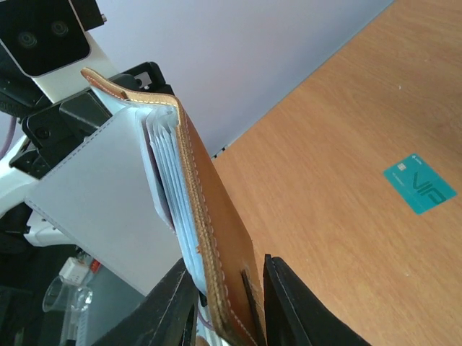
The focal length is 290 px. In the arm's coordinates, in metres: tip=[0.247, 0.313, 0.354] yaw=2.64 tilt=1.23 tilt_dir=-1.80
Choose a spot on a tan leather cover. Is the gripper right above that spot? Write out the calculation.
Tan leather cover: pixel (221, 272)
Spot straight below the gripper: (230, 271)
Offset right in the image: about 0.010 m, ignoring height (the point only appears left of the landing spot because of the viewpoint)
Offset up in the image: about -0.007 m
Image right, in the arm's axes = (cos(yaw), sin(yaw)) = (cos(2.64), sin(2.64)) = (-0.877, 0.481)
Image up, in the arm's axes = (-sin(yaw), cos(yaw)) = (-0.481, -0.877)
Move = offset right * image right + offset up * image up = 0.010 * (-0.877, 0.481) + (-0.007) * (-0.481, -0.877) = (-0.005, 0.011) m
Target = tip + move = (0.247, 0.313) + (-0.005, 0.011) = (0.242, 0.324) m
Distance to move = sqrt((-0.005)^2 + 0.011^2) = 0.012 m
Lined up (within 0.02 m)? 0.012 < 0.02, so yes
